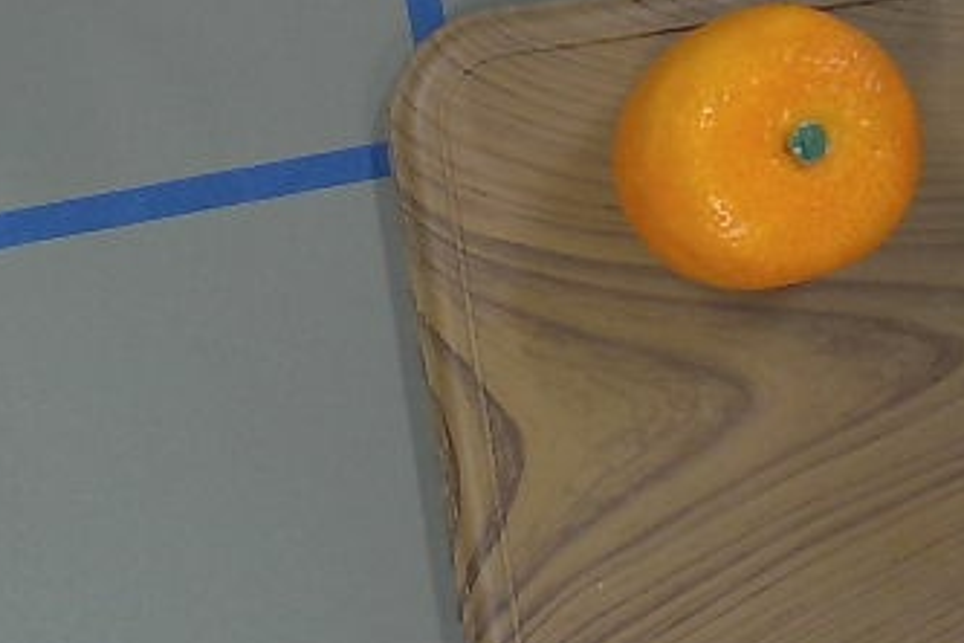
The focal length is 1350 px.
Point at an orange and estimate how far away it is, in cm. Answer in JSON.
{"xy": [768, 143], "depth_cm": 31.8}
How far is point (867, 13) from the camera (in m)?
0.371
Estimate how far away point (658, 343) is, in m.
0.368
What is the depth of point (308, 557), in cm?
37.7
